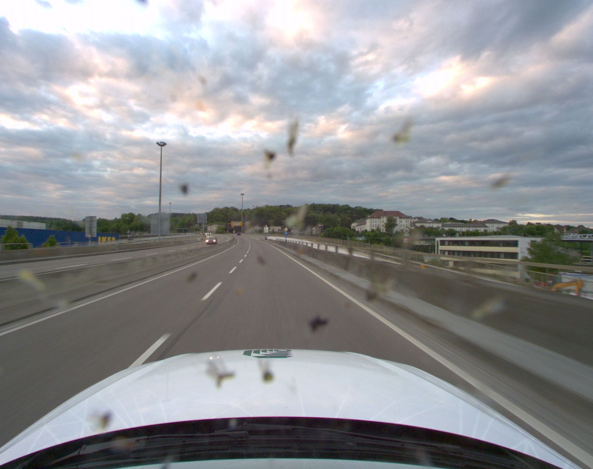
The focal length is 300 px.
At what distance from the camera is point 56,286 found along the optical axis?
23.7 ft

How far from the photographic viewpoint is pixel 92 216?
47084 millimetres

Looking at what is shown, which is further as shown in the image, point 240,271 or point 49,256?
point 49,256

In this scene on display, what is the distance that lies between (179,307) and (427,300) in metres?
5.27

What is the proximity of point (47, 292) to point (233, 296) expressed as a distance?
4724mm

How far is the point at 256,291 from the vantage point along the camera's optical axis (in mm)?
8569

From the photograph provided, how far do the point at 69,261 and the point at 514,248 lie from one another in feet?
318

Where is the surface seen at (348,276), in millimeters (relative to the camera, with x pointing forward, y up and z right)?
(10234, -1411, 1677)

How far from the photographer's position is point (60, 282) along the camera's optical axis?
7377 millimetres

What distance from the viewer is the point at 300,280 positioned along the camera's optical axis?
10.7 metres

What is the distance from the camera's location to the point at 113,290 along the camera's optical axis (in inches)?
333

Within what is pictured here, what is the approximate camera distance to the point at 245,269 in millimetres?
14508

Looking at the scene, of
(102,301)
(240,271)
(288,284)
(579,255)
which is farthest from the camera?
(579,255)

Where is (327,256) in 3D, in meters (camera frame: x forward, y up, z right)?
(16.09, -1.17, 1.55)

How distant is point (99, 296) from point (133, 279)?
302cm

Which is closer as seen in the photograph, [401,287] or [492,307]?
[492,307]

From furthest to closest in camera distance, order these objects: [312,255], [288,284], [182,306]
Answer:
1. [312,255]
2. [288,284]
3. [182,306]

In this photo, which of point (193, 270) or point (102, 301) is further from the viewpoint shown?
point (193, 270)

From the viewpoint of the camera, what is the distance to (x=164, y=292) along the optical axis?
27.0 feet

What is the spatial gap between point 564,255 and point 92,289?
80776 millimetres

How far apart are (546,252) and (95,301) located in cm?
7922

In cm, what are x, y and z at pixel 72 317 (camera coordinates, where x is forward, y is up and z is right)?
(546, -166, -453)

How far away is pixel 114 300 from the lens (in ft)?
23.2
